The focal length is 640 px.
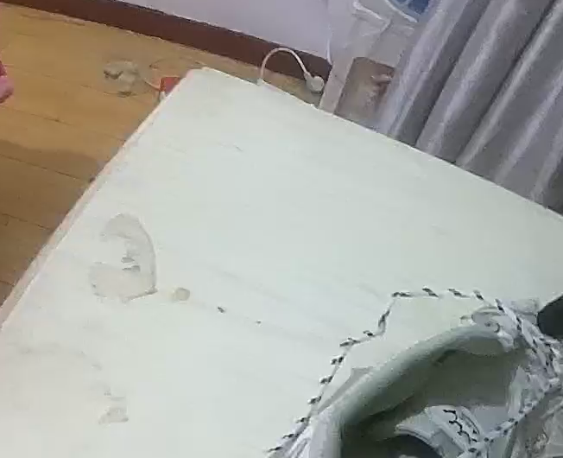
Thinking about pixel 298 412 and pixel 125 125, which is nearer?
pixel 298 412

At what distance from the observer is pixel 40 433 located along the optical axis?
29.7 centimetres

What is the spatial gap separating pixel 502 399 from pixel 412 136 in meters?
0.926

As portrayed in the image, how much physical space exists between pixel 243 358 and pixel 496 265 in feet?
0.670

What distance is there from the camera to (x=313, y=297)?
390mm

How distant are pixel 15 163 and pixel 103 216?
0.909 m

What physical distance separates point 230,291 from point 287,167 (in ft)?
0.398

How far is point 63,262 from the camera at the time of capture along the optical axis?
37.2 cm

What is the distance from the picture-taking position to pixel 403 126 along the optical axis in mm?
1154

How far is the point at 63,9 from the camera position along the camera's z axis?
154.4 cm

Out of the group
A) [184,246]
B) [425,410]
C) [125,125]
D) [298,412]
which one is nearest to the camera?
[425,410]

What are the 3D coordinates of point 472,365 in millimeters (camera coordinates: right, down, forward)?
(92, 65, 295)

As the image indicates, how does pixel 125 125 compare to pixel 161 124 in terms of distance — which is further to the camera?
pixel 125 125

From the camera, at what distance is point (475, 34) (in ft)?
3.189

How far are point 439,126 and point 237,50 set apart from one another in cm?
62.8

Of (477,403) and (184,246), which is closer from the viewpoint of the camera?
(477,403)

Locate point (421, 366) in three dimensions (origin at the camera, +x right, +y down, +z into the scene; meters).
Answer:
(0.062, 0.061, 0.275)

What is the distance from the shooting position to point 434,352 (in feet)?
0.911

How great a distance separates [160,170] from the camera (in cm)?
43.5

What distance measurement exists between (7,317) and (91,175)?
0.907 meters

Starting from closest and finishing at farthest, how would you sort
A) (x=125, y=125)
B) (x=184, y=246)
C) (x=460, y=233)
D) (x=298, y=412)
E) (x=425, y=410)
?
(x=425, y=410), (x=298, y=412), (x=184, y=246), (x=460, y=233), (x=125, y=125)

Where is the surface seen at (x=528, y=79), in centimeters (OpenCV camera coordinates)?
(36.4, -23.8, 91.6)

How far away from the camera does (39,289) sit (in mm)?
356
